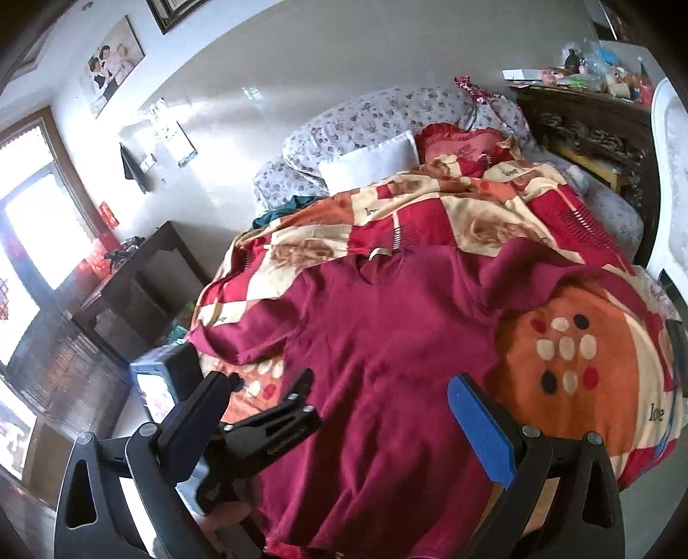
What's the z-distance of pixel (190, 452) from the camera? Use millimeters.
68 mm
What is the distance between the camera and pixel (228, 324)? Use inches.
23.3 in
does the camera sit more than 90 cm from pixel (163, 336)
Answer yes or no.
Yes
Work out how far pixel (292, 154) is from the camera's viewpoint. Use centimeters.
107.4 cm
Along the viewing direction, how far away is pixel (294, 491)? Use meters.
0.277 m
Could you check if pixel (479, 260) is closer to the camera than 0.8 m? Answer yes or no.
Yes
